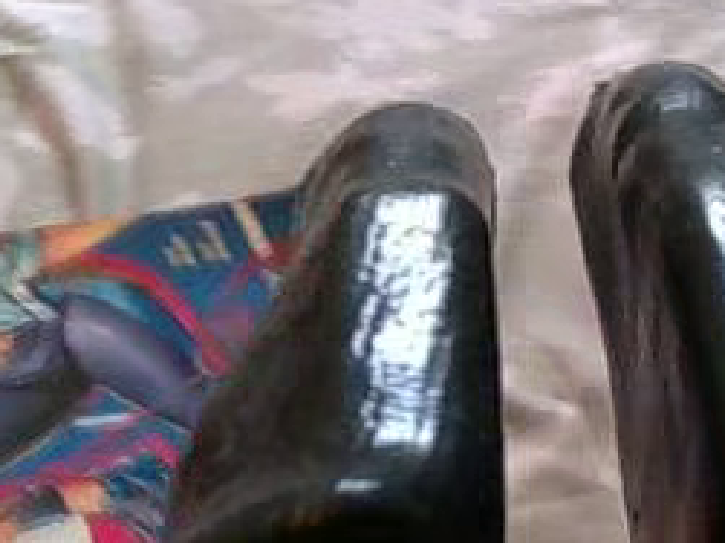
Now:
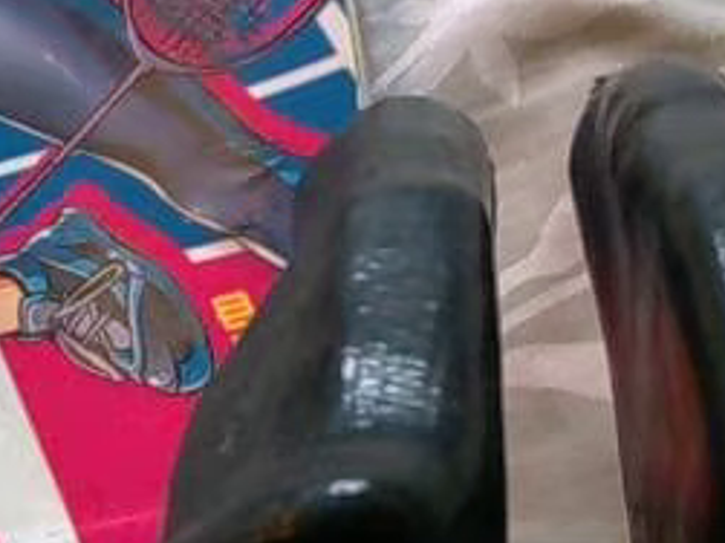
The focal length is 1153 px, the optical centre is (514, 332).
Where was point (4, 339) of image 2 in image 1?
[89, 516]
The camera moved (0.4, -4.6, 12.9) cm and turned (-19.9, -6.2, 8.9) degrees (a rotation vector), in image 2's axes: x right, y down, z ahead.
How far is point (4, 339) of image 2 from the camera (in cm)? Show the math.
Match in image 1: (89, 516)
Lens distortion: small
With the camera's turn undone = (89, 516) rotated by (19.9, 6.2, -8.9) degrees = (229, 166)
Disparity in x = 229 - 4 = 225 px
Pixels from centre = 229 - 514 = -285 px
Depth = (focal length * move right - pixels from centre * move ahead) / disparity = (1153 * 0.4 - (-285) * 12.9) / 225 = (461.2 - (-3676.5)) / 225 = 4137.7 / 225 = 18.4 cm
